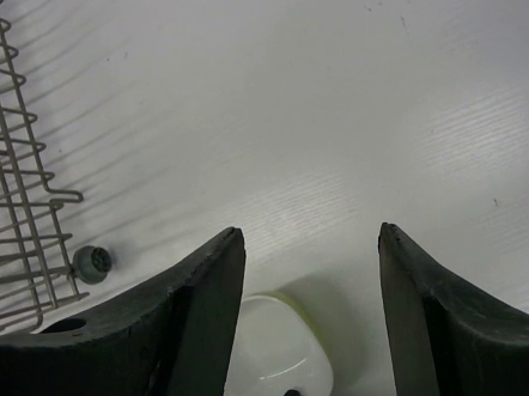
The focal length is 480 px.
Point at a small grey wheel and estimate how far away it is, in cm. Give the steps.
Pixel: (92, 261)
Edge pixels: (88, 282), (95, 247)
Apparent size = sqrt((95 - 88)^2 + (282 - 247)^2) = 36 px
Physical size: about 3.2 cm
Distance from the camera = focal length * physical size / apparent size = 480 * 3.2 / 36 = 42.7 cm
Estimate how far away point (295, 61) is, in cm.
41.6
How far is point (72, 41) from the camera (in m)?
0.47
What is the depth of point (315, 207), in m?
0.41
